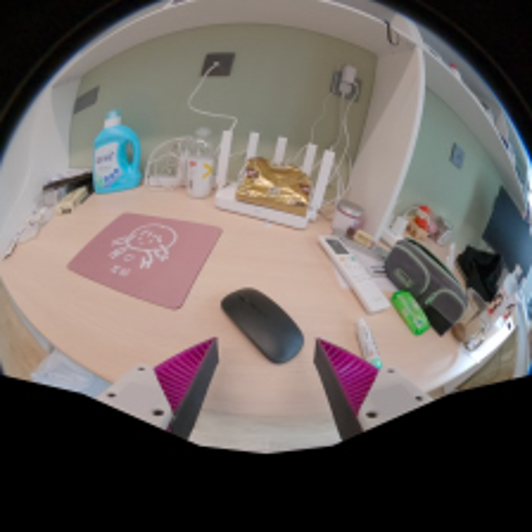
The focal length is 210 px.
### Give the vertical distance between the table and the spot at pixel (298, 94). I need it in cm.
32.6 cm

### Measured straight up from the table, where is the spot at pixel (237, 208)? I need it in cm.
1.6 cm

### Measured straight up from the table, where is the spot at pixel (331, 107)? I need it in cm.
31.4 cm

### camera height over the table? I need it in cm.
21.4 cm

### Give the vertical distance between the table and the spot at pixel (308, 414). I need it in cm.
0.0 cm

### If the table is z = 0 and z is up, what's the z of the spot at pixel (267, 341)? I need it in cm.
2.0 cm

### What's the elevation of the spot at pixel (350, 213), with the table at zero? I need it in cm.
6.2 cm

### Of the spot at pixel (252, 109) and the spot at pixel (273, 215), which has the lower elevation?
the spot at pixel (273, 215)

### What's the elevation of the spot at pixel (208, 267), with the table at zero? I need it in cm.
0.0 cm

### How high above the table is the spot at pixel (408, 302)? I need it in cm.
2.1 cm

